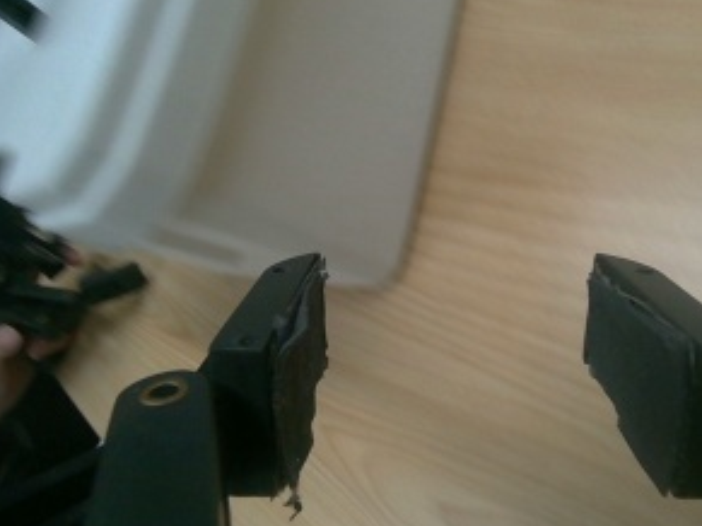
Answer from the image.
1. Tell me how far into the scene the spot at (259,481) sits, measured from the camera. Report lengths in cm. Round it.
8 cm
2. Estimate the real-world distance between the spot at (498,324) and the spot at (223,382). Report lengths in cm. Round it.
15 cm
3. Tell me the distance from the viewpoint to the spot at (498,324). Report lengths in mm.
203 mm
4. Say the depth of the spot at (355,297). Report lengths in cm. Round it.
26 cm
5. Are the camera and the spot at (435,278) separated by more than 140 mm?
Yes
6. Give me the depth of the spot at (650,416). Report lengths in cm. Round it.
8 cm
